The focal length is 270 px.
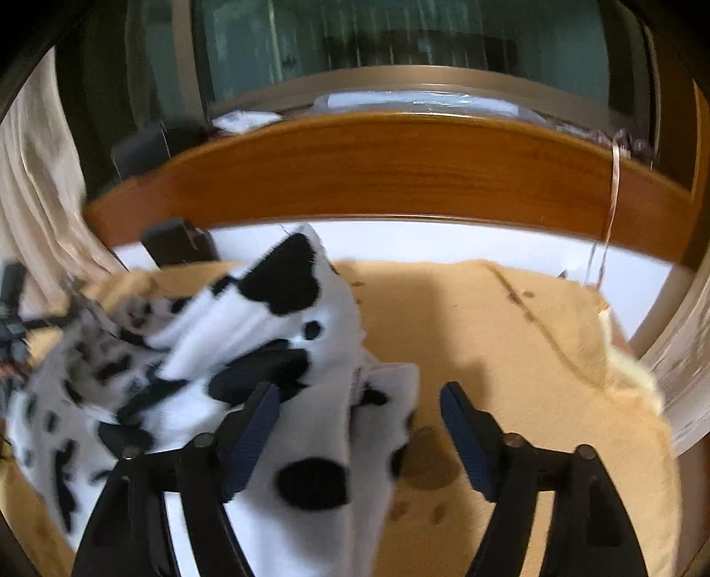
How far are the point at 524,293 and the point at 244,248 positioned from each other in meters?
0.338

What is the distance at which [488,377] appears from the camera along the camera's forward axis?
18.2 cm

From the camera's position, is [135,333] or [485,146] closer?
[485,146]

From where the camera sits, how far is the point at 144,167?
235mm

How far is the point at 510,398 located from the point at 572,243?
20.8cm

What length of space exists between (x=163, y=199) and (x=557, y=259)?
0.519m

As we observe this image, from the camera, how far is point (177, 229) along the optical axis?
0.296m

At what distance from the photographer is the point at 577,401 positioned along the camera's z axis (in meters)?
0.151

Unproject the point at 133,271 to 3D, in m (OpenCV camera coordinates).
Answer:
(-0.428, -0.073, 0.380)

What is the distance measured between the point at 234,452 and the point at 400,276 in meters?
0.237

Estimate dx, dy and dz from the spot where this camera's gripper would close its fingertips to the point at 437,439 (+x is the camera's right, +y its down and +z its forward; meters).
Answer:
(0.049, 0.046, 0.026)

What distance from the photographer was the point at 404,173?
23.2 centimetres

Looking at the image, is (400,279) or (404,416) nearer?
(404,416)

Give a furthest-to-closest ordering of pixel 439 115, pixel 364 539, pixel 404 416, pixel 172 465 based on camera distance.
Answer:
pixel 439 115 → pixel 404 416 → pixel 364 539 → pixel 172 465

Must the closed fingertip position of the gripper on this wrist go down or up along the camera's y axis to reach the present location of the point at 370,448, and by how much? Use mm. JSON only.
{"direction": "down", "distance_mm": 37}

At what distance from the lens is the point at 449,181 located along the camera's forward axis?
229 mm

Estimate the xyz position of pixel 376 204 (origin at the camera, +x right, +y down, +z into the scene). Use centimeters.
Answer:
(1.7, -10.8, 26.3)

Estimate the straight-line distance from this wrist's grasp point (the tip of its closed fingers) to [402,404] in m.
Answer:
0.035

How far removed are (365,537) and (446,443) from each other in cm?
7.9

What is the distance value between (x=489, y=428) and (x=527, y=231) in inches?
9.91

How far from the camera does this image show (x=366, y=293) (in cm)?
26.4

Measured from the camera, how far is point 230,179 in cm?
26.0

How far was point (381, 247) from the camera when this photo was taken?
0.986 feet

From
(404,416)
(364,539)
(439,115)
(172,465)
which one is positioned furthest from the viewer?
(439,115)

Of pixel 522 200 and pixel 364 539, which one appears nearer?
pixel 364 539

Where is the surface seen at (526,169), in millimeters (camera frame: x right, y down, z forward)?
(158, -133, 197)

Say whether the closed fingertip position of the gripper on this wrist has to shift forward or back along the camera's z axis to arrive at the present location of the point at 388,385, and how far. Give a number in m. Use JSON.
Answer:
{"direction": "forward", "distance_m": 0.025}
